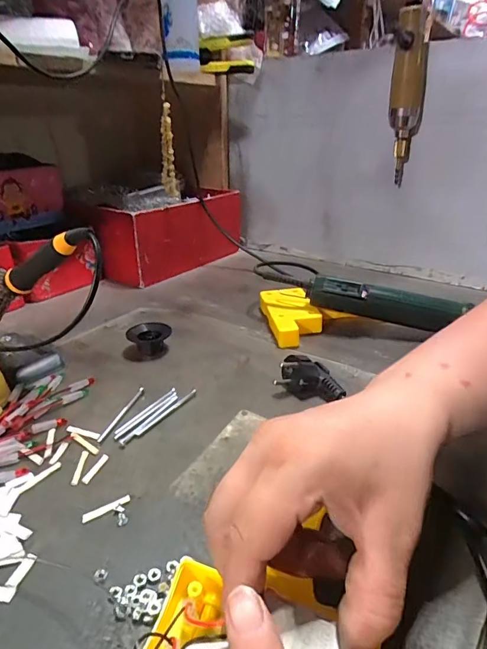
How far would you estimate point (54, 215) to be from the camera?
27.74 inches

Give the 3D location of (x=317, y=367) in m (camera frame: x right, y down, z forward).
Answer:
(0.069, 0.041, 0.399)

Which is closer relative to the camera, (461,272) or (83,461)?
(83,461)

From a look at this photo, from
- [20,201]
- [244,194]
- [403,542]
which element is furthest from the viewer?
[244,194]

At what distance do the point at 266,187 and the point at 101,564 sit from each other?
2.356 feet

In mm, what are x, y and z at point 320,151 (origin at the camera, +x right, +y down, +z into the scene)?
(135, -305, 748)

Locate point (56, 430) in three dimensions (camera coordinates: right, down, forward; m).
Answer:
(-0.151, 0.085, 0.342)

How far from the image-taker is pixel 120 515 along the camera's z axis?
270 mm

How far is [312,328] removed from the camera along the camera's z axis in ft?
1.665

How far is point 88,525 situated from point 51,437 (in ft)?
0.308

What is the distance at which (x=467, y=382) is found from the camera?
0.212 m

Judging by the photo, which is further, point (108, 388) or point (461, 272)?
point (461, 272)

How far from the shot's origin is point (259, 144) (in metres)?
0.793

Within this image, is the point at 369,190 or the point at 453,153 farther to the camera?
the point at 369,190

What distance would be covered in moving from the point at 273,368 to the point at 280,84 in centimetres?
54.9

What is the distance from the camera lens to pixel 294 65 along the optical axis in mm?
713

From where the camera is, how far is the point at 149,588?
0.748ft

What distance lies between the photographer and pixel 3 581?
0.769 ft

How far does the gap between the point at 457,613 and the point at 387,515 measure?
0.325 feet

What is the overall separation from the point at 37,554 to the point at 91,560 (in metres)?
0.033

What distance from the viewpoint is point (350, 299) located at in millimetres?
498

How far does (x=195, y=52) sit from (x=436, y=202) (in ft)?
1.579

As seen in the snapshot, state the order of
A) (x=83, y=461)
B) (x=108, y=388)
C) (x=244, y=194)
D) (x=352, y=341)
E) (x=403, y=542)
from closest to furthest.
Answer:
(x=403, y=542) → (x=83, y=461) → (x=108, y=388) → (x=352, y=341) → (x=244, y=194)
